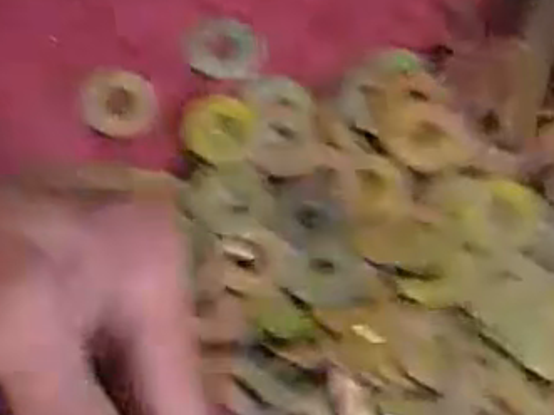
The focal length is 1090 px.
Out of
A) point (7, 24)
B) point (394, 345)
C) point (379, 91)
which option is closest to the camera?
point (394, 345)

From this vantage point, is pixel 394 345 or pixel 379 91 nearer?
pixel 394 345

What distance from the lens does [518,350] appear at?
0.332 metres

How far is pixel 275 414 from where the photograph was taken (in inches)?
13.23

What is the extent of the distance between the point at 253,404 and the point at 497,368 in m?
0.074

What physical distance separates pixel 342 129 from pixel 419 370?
8.5cm

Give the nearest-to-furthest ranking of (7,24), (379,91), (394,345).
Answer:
(394,345), (379,91), (7,24)

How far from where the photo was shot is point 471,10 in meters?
0.393

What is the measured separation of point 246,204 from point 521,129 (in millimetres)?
96

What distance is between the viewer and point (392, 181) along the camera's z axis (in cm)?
36.0

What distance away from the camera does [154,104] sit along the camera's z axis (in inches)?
14.29

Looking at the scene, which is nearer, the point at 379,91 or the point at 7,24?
the point at 379,91

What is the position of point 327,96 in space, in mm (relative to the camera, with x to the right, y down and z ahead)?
(17, -38, 371)

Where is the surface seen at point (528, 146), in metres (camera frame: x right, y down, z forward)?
(0.082, -0.020, 0.365)

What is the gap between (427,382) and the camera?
330 mm

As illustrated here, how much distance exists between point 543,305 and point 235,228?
0.319 ft

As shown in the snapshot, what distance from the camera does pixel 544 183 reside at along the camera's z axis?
359 millimetres

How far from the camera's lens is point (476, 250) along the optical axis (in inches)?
13.68

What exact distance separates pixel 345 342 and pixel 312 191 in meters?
0.053

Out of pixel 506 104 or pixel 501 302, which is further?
pixel 506 104

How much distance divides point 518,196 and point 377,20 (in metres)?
0.087

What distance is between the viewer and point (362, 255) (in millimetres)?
349

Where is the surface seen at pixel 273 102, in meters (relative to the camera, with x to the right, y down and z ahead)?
(-0.001, -0.035, 0.366)
